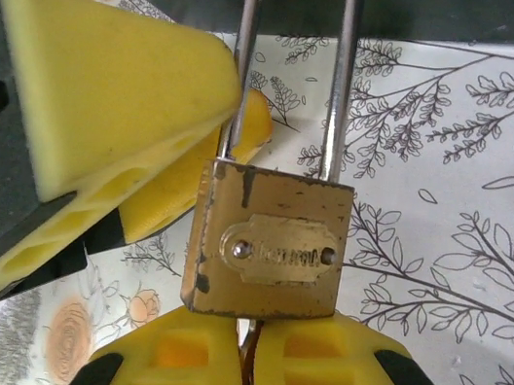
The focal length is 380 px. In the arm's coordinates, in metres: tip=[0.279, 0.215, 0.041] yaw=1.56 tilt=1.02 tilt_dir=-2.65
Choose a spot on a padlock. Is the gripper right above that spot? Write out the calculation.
Padlock: pixel (270, 248)
Spot straight below the gripper: (307, 312)
Error right in the image ~ 0.023 m (measured in the arm's xy plane; from this camera angle, the point appears left of the landing spot)
Error up in the image ~ 0.009 m
Image right, in the arm's axes = (cos(yaw), sin(yaw)) = (cos(1.56), sin(1.56)) = (0.011, 1.000)
Image up, in the arm's axes = (-sin(yaw), cos(yaw)) = (-1.000, 0.011)
Move = error right * image right + error up * image up = 0.023 * (0.011, 1.000) + 0.009 * (-1.000, 0.011) = (-0.009, 0.023) m
Goal = tip + move = (0.279, 0.215) + (-0.009, 0.023) = (0.270, 0.238) m
Distance to move = sqrt((-0.009)**2 + 0.023**2) = 0.025 m
Lined up (within 0.02 m)? 0.025 >= 0.02, so no
